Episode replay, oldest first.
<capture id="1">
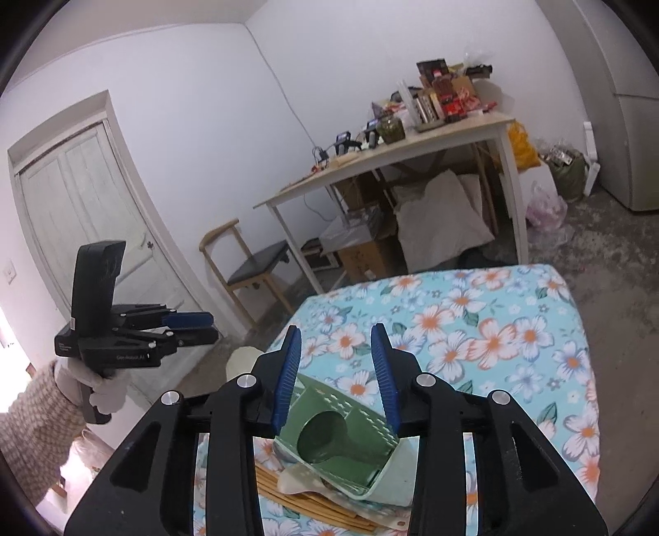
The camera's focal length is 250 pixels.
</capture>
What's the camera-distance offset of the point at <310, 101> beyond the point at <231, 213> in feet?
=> Around 1.2 feet deeper.
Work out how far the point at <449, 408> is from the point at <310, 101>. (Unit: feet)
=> Close to 8.4 feet.
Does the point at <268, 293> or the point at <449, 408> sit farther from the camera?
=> The point at <268, 293>, I'd say.
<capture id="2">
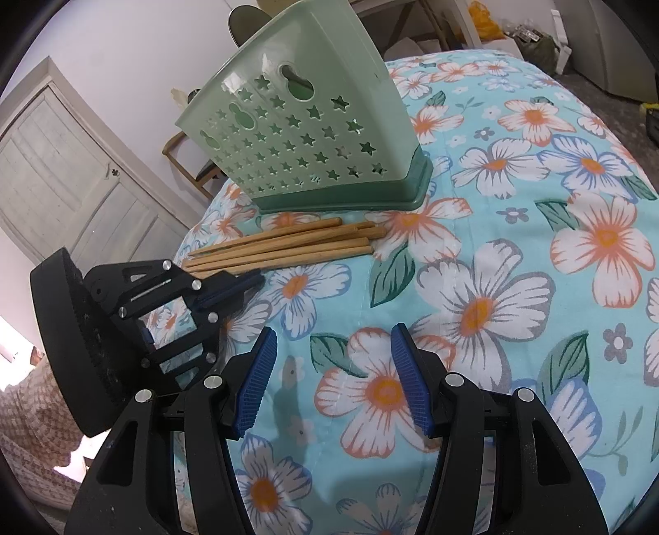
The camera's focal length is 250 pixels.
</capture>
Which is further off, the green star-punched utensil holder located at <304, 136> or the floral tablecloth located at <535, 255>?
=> The green star-punched utensil holder is more distant.
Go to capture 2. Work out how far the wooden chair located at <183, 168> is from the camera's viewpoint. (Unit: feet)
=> I'd estimate 3.8 feet.
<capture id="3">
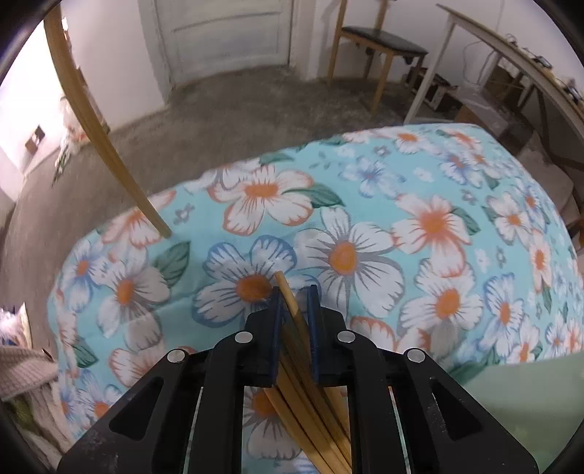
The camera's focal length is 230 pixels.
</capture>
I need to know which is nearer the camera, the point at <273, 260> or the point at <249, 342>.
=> The point at <249, 342> is the nearer one.
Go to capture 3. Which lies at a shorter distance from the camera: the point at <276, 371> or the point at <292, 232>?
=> Pretty sure it's the point at <276, 371>.
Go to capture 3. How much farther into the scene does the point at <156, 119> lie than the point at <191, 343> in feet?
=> Around 2.6 feet deeper.
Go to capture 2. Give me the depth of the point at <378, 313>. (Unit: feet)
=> Maybe 0.4 feet.
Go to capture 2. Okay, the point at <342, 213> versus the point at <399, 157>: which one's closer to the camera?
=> The point at <399, 157>, by the look of it.
